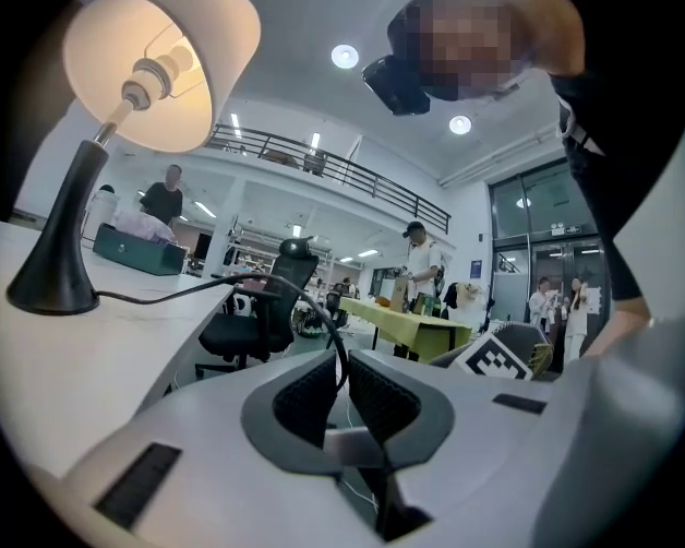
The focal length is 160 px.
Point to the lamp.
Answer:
(159,70)

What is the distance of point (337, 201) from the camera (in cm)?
306.3

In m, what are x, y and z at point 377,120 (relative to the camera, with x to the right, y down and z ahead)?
(0.957, -4.155, 3.450)

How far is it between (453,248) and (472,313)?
1.933m

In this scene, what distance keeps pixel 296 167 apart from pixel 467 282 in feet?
15.998

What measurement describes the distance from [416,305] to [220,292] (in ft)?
4.626

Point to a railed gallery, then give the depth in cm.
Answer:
(323,168), 321.1 cm

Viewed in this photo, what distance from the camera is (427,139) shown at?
12.327ft

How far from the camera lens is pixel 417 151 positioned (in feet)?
13.072

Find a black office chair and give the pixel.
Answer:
(251,325)

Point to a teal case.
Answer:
(134, 255)

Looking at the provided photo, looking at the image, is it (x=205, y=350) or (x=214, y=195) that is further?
(x=214, y=195)

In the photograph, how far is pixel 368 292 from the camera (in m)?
6.216

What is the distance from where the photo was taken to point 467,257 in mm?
3706

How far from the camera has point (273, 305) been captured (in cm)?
105.5

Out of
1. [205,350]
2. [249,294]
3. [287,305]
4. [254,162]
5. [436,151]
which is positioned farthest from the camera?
[436,151]

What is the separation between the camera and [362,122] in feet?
11.128

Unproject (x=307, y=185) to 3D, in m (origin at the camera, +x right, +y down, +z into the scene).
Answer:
(-0.671, -1.681, 2.859)

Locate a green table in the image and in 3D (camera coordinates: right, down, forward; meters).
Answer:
(428, 321), at (0.536, 0.300, 0.951)

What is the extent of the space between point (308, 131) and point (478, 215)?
222.70 inches

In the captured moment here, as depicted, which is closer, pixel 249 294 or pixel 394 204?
pixel 249 294

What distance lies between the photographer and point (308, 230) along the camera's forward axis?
5.031 meters
